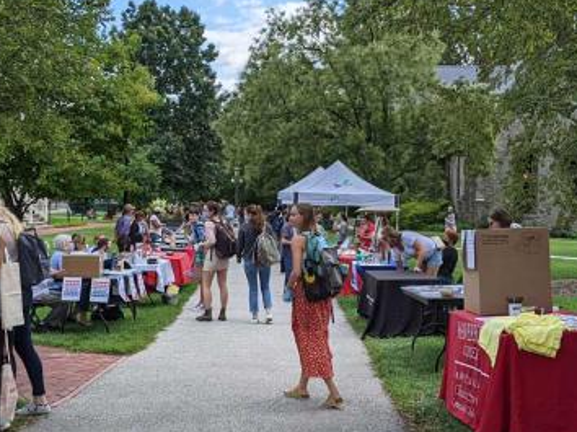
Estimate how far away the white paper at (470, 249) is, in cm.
764.8
